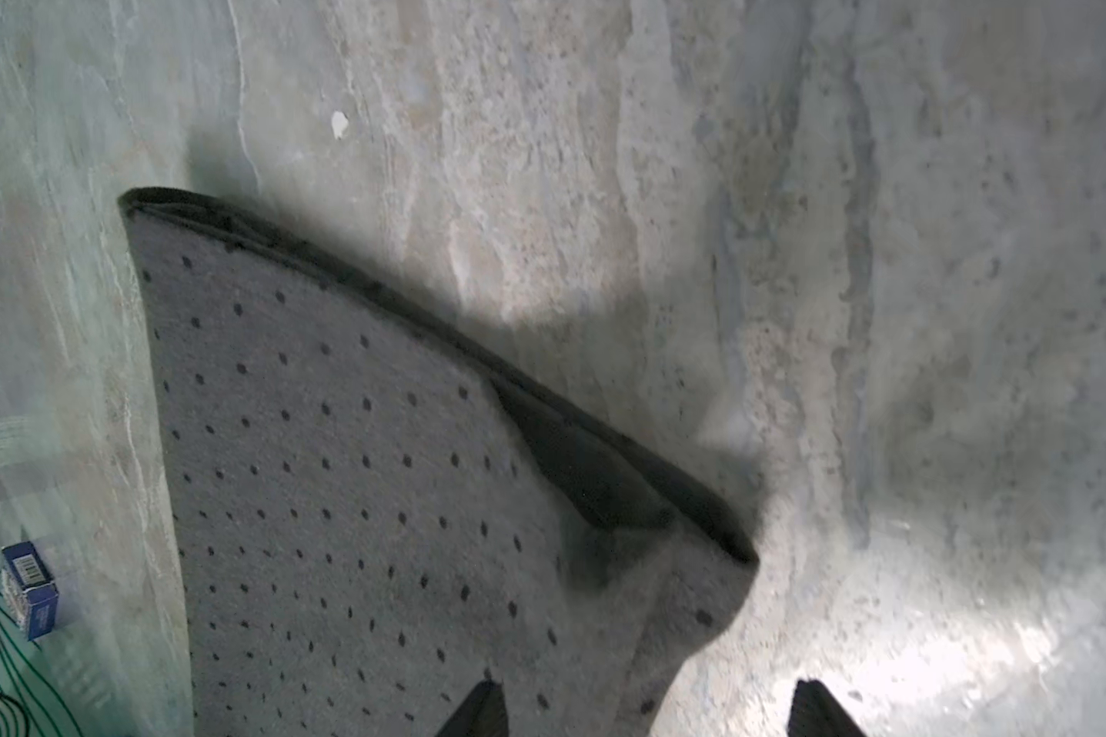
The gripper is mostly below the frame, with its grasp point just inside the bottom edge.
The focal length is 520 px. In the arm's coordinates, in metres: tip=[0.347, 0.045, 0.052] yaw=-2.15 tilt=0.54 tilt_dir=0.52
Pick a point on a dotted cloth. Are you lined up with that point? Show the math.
Dotted cloth: pixel (424, 540)
Going straight down, the gripper lands at: (710, 599)
Offset right in the picture ≈ -0.101 m
Offset up in the picture ≈ -0.006 m, ignoring height (the point only appears above the landing spot because of the viewpoint)
Picture right, in the arm's axes = (cos(yaw), sin(yaw)) = (cos(-2.15), sin(-2.15)) = (-0.547, -0.837)
Picture up, in the arm's axes = (-sin(yaw), cos(yaw)) = (0.837, -0.547)
Move = offset right · picture right + offset up · picture up = -0.101 · (-0.547, -0.837) + (-0.006) · (0.837, -0.547) = (0.050, 0.088) m
New position = tip + move = (0.347, 0.045) + (0.050, 0.088) = (0.397, 0.133) m
Length of the move = √(0.050² + 0.088²) = 0.101 m
Lined up (within 0.02 m)? 0.101 ≥ 0.02, so no
